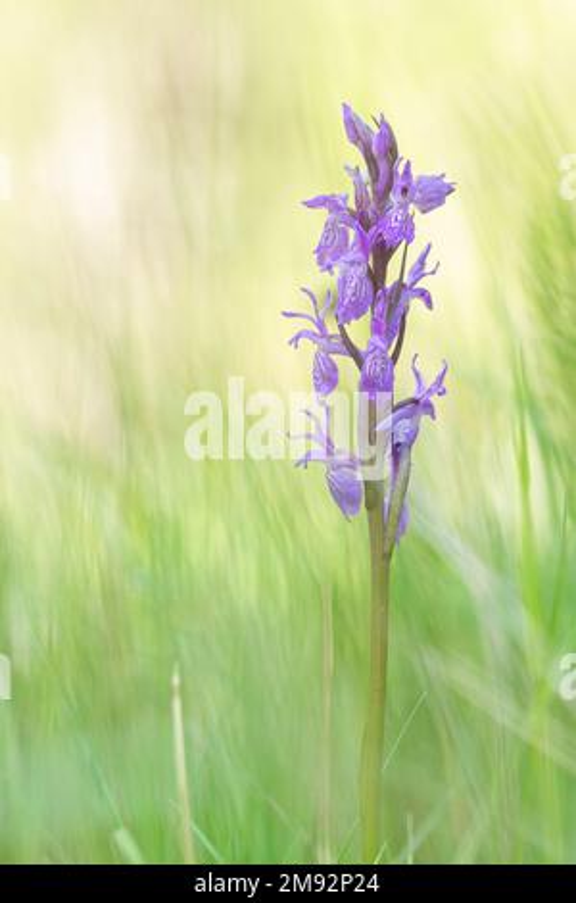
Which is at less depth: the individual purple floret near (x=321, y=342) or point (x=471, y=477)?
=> individual purple floret near (x=321, y=342)
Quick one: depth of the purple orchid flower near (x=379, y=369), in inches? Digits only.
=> 17.3
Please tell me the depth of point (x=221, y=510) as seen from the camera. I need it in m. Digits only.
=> 0.558
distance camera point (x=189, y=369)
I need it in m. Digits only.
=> 0.595
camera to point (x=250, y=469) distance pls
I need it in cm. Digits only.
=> 54.7
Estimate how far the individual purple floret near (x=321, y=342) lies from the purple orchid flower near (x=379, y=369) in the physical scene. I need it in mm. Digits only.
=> 24
